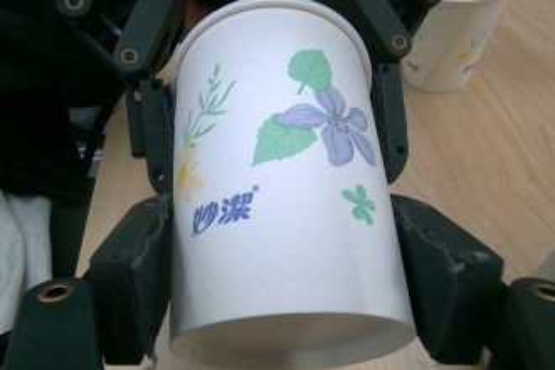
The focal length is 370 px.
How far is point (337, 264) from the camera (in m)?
0.063
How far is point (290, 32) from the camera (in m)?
0.085
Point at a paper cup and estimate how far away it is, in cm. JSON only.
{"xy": [291, 300], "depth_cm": 6.0}
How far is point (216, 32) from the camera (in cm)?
9.1
